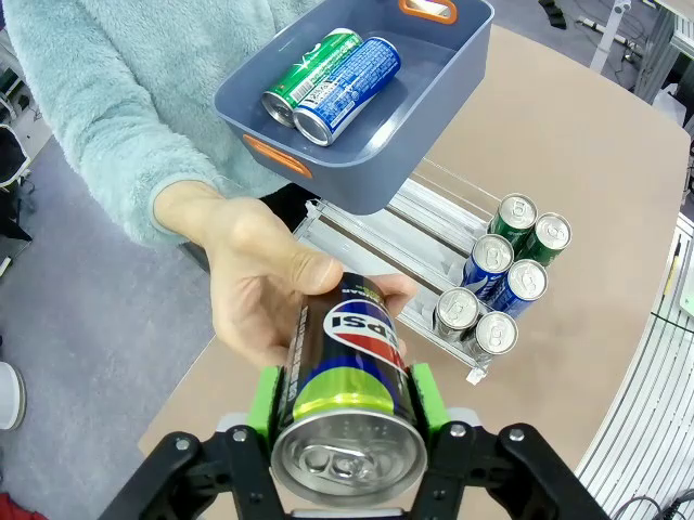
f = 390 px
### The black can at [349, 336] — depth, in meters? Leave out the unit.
0.137

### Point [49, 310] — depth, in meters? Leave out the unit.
1.709

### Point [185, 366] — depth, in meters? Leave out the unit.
1.527

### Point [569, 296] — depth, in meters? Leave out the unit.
0.557

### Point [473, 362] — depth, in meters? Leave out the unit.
0.535

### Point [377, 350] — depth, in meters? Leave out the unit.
0.133

